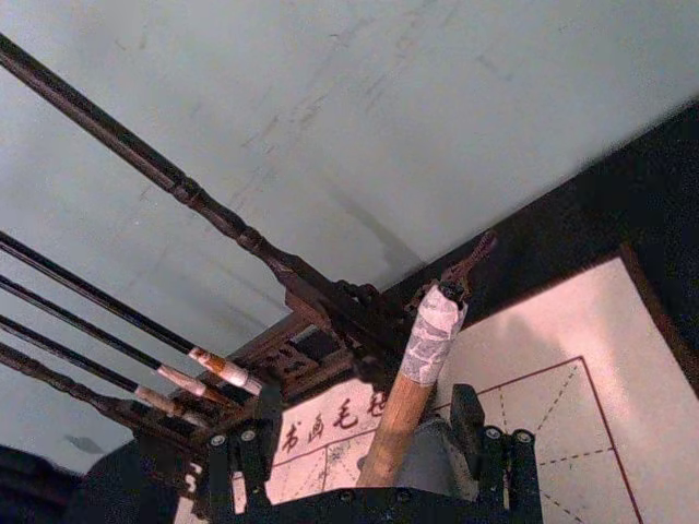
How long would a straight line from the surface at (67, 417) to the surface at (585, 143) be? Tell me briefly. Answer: Between the surface at (67, 417) and the surface at (585, 143), the distance is 83.2 cm.
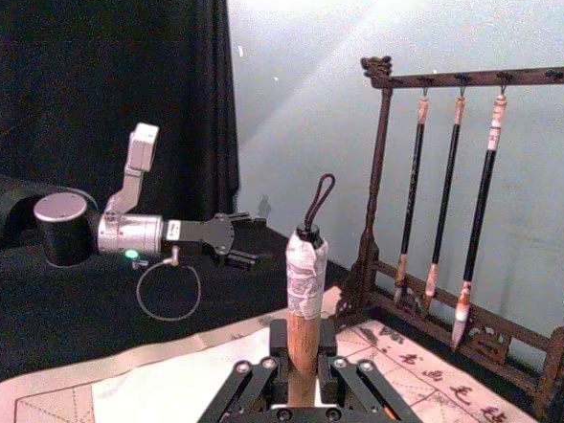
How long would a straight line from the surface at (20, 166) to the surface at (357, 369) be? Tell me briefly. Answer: Between the surface at (20, 166) and the surface at (357, 369), the distance is 102.0 cm.
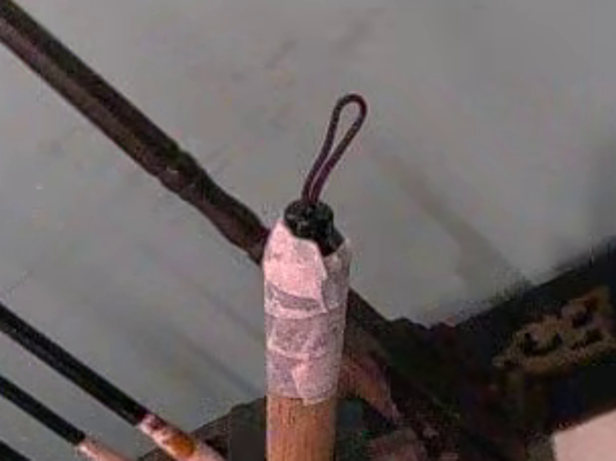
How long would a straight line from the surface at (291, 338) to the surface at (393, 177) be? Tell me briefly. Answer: Between the surface at (291, 338) and the surface at (393, 177), the distance is 26.9 cm.
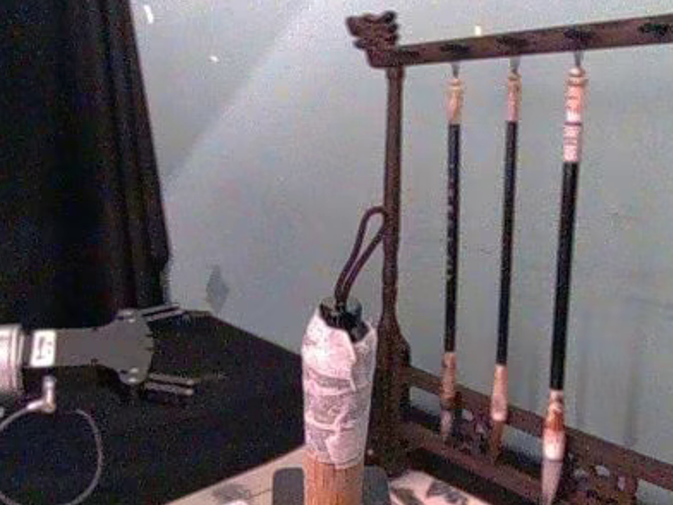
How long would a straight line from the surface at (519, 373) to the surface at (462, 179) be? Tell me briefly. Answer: Between the surface at (519, 373) and the surface at (462, 179), the distance is 18.0 cm.
